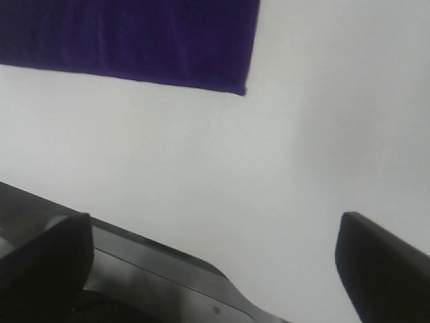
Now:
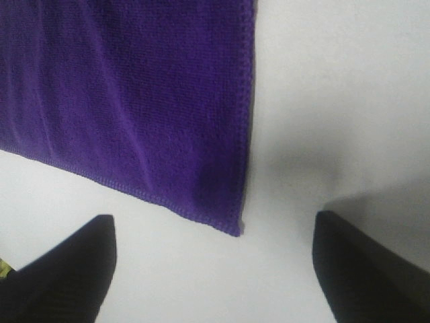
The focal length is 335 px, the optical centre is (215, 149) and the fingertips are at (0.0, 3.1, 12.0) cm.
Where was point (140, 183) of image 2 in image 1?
[177, 74]
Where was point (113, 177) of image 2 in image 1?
[155, 73]
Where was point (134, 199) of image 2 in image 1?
[170, 87]
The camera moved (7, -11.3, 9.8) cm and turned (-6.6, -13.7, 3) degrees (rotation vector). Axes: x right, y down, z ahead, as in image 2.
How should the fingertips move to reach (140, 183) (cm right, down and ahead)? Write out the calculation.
Same point in image 1: (177, 74)
Lens distortion: small
With the camera's turn undone = (177, 74) rotated by (6.6, 13.7, -3) degrees = (253, 32)
Shift in y = 32 - 183 = -151 px
Pixels from centre = 32 - 149 = -117 px
Depth = (focal length * move down - pixels from centre * move ahead) / shift = (335 * (-11.3) - (-117) * 9.8) / (-151) = (-3785.5 - (-1146.6)) / (-151) = -2638.9 / (-151) = 17.5 cm
Right of the camera = (x - centre x) * depth / focal length = (140 - 215) * 17.5 / 335 = -3.9 cm
Down from the camera = (y - centre y) * depth / focal length = (183 - 149) * 17.5 / 335 = 1.8 cm
Offset = (right, down, depth) - fingertips = (-3.9, 1.8, 17.5) - (0.0, 3.1, 12.0) = (-3.9, -1.3, 5.5) cm
Between the fingers? no
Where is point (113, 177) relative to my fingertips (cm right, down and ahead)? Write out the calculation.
Same point in image 1: (155, 73)
Lens distortion: small
With the camera's turn undone = (155, 73) rotated by (6.6, 13.7, -3) degrees = (230, 34)
Shift in y = 34 - 177 = -143 px
Pixels from centre = 34 - 149 = -115 px
Depth = (focal length * move down - pixels from centre * move ahead) / shift = (335 * (-11.3) - (-115) * 9.8) / (-143) = (-3785.5 - (-1127)) / (-143) = -2658.5 / (-143) = 18.6 cm
Right of the camera = (x - centre x) * depth / focal length = (113 - 215) * 18.6 / 335 = -5.7 cm
Down from the camera = (y - centre y) * depth / focal length = (177 - 149) * 18.6 / 335 = 1.6 cm
Offset = (right, down, depth) - fingertips = (-5.7, 1.6, 18.6) - (0.0, 3.1, 12.0) = (-5.7, -1.5, 6.6) cm
Between the fingers? no
